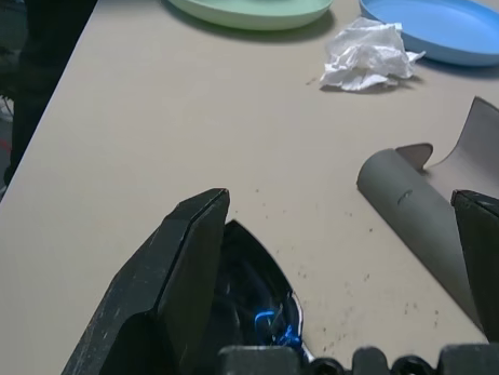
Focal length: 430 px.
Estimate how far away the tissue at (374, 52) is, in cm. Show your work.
True span ≈ 5.7 cm
Edge pixels: (368, 87), (380, 21)
Apparent span = √((380 - 368)² + (87 - 21)²) = 67 px
Distance = focal length · true span / apparent span = 430 · 5.7 / 67 = 36.6 cm
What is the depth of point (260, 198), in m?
0.236
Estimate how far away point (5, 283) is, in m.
0.169
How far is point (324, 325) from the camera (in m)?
0.184
